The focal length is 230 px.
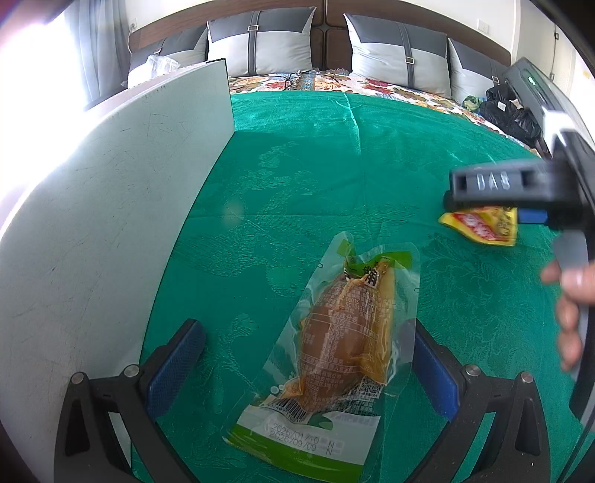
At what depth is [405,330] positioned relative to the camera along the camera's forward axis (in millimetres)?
92

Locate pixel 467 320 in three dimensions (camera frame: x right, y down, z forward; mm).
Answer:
(102, 40, 109)

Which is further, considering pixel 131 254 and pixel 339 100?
pixel 339 100

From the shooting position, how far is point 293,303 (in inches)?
4.72

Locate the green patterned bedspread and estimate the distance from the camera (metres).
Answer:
(298, 178), 0.184 metres

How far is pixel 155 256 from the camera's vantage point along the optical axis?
11.9cm

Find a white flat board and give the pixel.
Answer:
[93,223]

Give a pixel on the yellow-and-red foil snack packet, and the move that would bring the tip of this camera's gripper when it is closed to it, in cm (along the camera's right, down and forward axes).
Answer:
[483,229], offset (15.1, -5.6, 1.3)

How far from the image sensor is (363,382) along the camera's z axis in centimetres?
8.3

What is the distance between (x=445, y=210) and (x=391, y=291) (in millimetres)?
117

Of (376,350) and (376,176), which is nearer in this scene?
(376,350)

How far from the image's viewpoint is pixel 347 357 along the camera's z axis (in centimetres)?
8.4

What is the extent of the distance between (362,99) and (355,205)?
1.040ft

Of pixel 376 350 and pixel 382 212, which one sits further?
pixel 382 212

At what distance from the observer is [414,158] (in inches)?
8.36

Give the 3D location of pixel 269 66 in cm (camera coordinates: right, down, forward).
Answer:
(-14.8, -89.1, 80.5)

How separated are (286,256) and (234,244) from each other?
0.036m

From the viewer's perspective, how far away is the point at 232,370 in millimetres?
99

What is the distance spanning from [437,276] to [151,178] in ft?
0.603

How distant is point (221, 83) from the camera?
171mm
